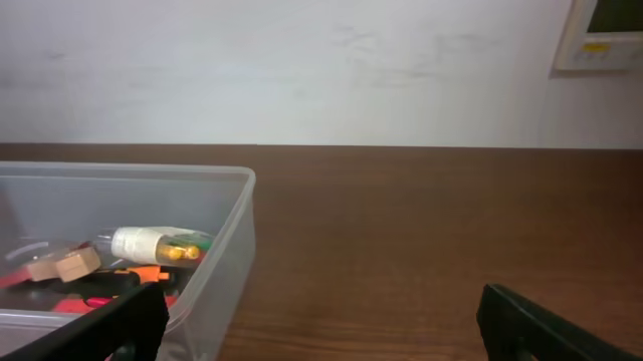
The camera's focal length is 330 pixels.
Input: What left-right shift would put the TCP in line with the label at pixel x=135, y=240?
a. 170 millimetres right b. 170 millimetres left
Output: b.
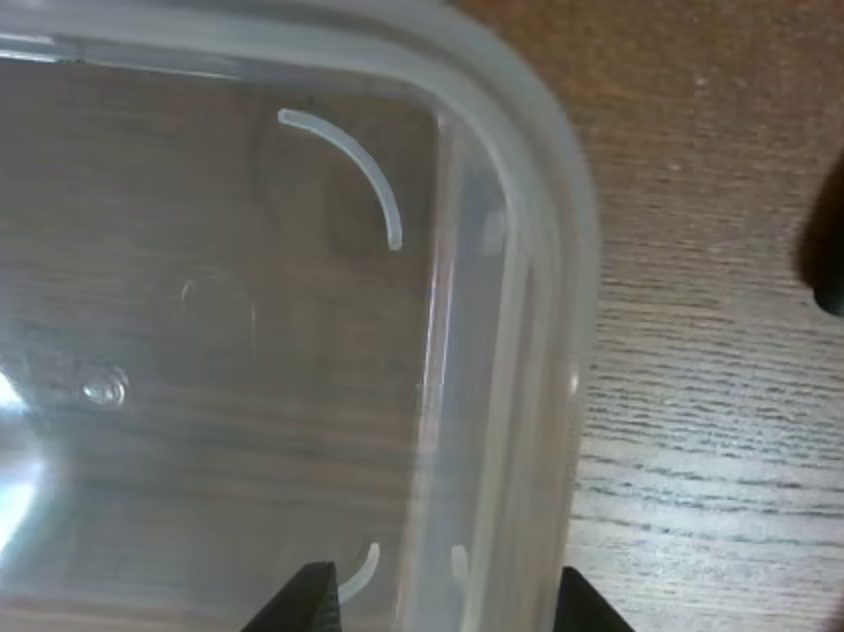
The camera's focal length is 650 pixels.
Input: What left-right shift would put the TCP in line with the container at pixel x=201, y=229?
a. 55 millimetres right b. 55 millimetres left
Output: b.
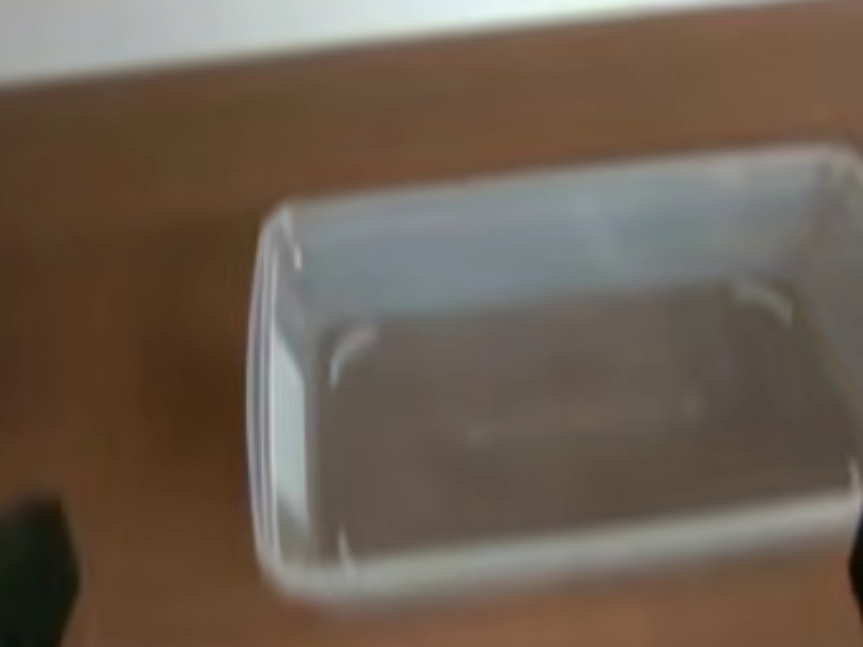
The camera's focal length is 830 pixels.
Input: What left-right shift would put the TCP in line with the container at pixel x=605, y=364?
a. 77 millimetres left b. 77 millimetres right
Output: b.
